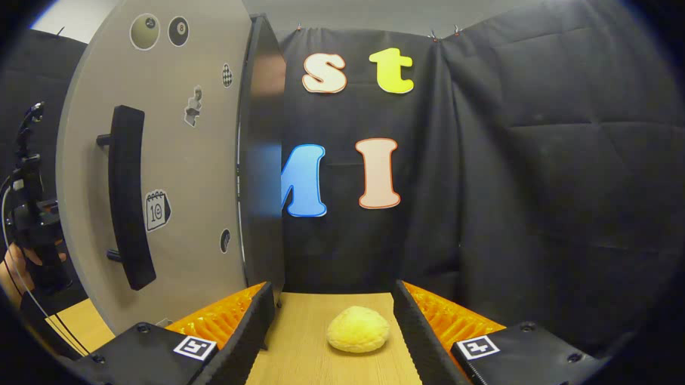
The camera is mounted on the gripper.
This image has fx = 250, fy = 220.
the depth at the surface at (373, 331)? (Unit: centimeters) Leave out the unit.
48.0
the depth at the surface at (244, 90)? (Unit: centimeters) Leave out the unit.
37.3
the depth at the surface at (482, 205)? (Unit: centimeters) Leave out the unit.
70.0
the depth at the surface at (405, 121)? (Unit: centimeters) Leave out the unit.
85.4
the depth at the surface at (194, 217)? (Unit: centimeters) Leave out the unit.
25.9
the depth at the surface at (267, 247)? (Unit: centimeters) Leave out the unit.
53.4
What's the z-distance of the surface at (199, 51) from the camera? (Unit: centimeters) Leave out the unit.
21.8
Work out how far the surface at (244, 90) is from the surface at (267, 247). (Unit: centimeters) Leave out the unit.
39.0
